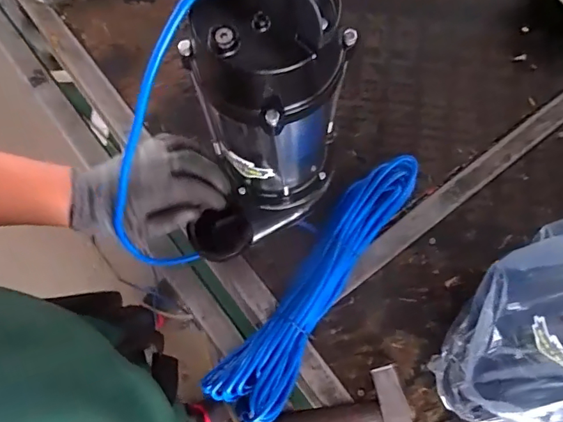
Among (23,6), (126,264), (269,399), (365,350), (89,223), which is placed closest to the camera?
(89,223)

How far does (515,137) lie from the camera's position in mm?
692

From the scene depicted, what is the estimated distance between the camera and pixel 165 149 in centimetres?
49.7

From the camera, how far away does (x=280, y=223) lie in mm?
588

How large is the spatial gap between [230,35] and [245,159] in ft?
0.53

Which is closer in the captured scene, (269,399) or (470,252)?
(269,399)

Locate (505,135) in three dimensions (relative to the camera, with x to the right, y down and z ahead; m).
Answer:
(0.318, -0.105, 0.693)

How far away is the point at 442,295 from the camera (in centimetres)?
63.6

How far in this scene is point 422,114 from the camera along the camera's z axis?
0.71 m

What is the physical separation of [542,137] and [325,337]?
41.9 centimetres

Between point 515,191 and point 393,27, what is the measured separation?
0.30 m

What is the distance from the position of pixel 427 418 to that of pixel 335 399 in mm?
118

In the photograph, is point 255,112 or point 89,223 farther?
point 89,223

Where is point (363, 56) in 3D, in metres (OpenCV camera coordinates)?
(0.121, -0.223, 0.720)

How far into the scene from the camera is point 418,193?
669 millimetres

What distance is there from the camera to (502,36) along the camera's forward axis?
74.1 centimetres

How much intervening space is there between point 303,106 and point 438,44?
43.7 centimetres

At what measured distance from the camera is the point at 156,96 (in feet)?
2.36

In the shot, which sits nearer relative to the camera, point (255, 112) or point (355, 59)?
point (255, 112)

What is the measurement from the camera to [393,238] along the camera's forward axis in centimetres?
65.2

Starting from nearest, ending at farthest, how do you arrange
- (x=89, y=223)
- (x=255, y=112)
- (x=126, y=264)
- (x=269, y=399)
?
(x=255, y=112) → (x=89, y=223) → (x=269, y=399) → (x=126, y=264)

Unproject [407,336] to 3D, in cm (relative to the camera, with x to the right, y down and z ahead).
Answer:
(16.6, 16.6, 61.9)

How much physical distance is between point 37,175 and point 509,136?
23.84 inches
